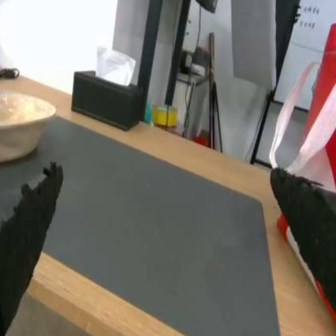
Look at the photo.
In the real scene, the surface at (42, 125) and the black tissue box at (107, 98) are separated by 31.9 cm, point to point.
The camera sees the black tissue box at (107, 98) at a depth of 76.1 cm.
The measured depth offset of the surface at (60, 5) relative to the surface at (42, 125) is 44.3 cm.
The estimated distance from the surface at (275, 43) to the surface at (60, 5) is 130.9 cm.
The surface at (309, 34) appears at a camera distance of 244.5 cm.
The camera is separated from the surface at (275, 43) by 165.6 cm.
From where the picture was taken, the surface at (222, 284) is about 36.7 cm away.
